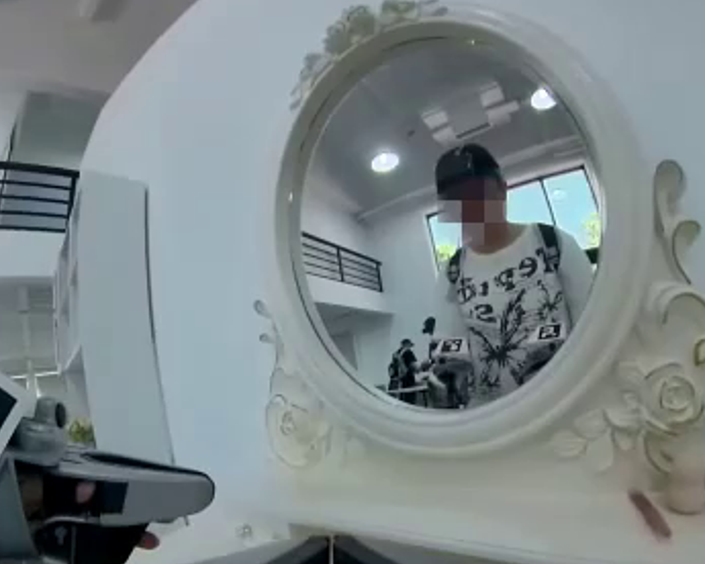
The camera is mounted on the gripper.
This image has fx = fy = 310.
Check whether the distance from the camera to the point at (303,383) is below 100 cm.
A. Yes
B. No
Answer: A
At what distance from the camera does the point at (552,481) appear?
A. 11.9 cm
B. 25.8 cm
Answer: B
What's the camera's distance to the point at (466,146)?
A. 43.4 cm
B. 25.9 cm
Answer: A
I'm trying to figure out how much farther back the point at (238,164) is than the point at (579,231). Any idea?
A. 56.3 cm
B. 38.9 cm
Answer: B
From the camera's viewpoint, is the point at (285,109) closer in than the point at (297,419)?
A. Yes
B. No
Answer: B
